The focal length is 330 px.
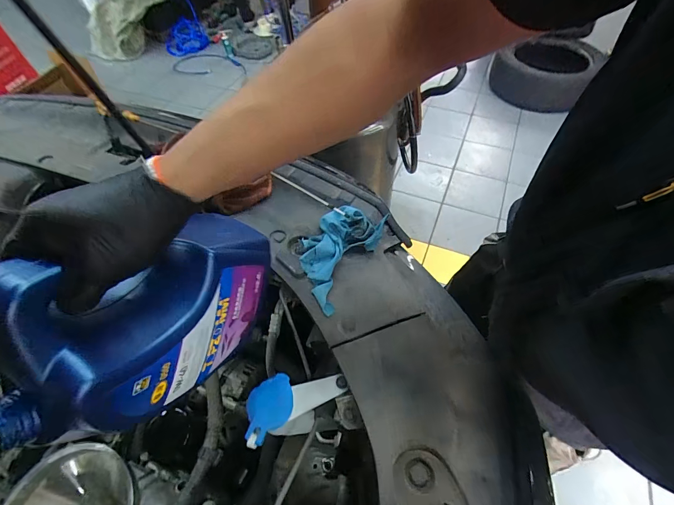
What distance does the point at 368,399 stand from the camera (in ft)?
1.251

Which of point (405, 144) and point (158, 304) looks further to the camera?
point (405, 144)

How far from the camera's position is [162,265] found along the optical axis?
31.7cm

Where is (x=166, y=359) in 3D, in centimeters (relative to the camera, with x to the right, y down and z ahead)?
(-16.1, 10.1, 31.5)

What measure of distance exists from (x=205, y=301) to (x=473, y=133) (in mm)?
2427

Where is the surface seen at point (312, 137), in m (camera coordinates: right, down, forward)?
(-0.023, -0.105, 0.306)

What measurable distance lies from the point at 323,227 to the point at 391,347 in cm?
22.4

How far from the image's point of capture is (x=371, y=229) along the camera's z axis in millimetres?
539

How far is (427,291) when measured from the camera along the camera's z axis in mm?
517

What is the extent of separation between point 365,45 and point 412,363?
0.346 meters

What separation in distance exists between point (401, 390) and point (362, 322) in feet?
0.332

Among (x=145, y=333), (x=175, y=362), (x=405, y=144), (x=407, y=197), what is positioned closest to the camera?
(x=145, y=333)

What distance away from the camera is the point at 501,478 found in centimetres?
34.5

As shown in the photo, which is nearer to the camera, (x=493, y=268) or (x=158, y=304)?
(x=158, y=304)

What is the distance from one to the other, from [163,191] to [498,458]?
0.418m

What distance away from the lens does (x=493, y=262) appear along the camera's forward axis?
0.581 m

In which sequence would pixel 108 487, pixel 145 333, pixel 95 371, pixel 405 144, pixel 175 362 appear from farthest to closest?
pixel 405 144 → pixel 108 487 → pixel 175 362 → pixel 145 333 → pixel 95 371

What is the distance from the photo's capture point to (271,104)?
27.0cm

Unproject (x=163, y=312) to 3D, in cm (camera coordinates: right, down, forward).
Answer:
(-16.2, 5.6, 31.3)

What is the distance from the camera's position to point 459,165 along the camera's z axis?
219.2 centimetres

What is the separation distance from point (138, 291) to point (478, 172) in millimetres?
2268

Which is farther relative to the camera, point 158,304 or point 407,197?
point 407,197

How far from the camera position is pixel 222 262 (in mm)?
349
